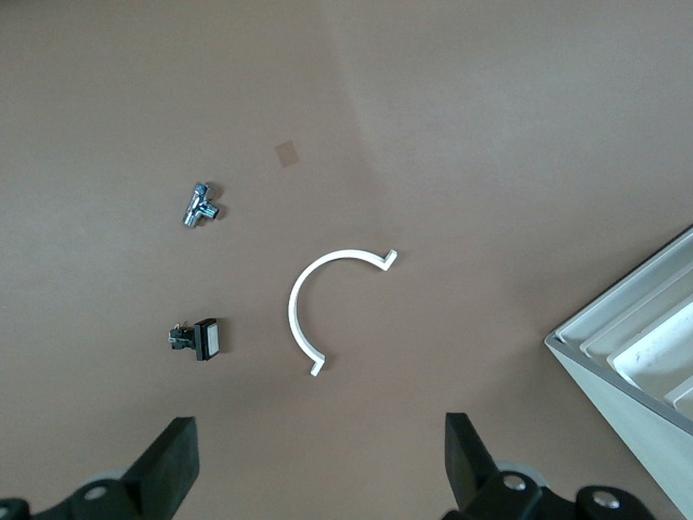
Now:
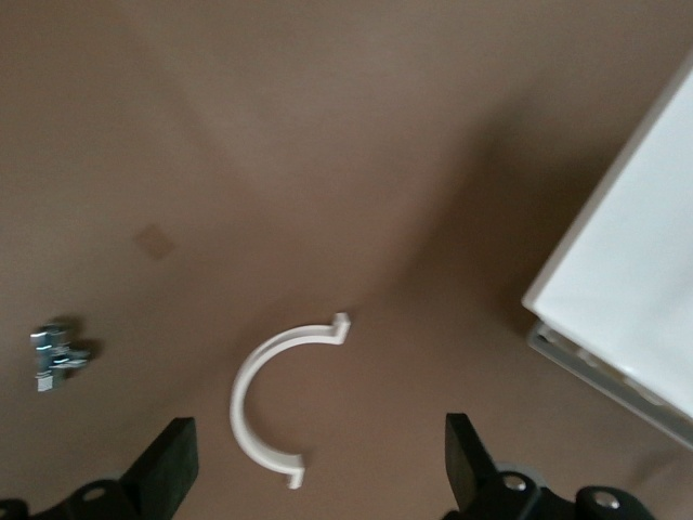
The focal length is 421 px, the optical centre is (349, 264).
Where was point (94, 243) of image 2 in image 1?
[251, 141]
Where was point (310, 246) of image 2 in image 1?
[388, 192]
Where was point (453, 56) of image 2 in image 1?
[537, 88]
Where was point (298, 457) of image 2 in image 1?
[325, 354]
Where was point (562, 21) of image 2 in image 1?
[637, 84]
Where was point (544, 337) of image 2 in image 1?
[559, 339]
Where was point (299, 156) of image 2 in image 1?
[401, 126]
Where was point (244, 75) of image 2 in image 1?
[382, 63]
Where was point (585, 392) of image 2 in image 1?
[590, 415]
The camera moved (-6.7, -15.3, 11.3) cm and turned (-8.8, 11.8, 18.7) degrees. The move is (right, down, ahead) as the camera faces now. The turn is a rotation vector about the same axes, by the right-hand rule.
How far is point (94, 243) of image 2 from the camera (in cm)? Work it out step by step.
Match in image 1: (251, 141)
Lens distortion: small
Corrected for the turn = (251, 141) rotated by (8.8, -11.8, -18.7) degrees = (94, 114)
Shift in y = 114 - 243 = -129 px
Pixels from centre = 114 - 264 = -150 px
Depth = (focal length * move down - pixels from centre * move ahead) / shift = (421 * (-15.3) - (-150) * 11.3) / (-129) = (-6441.3 - (-1695)) / (-129) = -4746.3 / (-129) = 36.8 cm
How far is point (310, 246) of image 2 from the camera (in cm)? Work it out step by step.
Match in image 1: (388, 192)
Lens distortion: small
Corrected for the turn = (388, 192) rotated by (8.8, -11.8, -18.7) degrees = (265, 128)
Shift in y = 128 - 246 = -118 px
Pixels from centre = 128 - 264 = -136 px
Depth = (focal length * move down - pixels from centre * move ahead) / shift = (421 * (-15.3) - (-136) * 11.3) / (-118) = (-6441.3 - (-1536.8)) / (-118) = -4904.5 / (-118) = 41.6 cm
